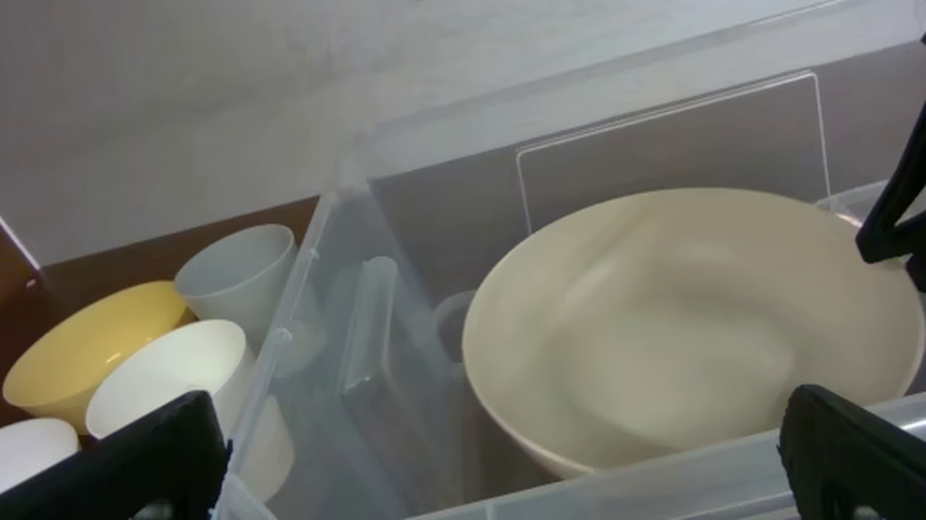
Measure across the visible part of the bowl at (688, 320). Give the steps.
True size ≈ 19.1 cm
Edge pixels: (466, 371), (897, 263)
Apparent size = √((897 - 466)² + (371 - 263)²) = 444 px
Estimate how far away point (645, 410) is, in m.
0.267
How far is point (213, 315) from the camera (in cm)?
34.3
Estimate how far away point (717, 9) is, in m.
0.575
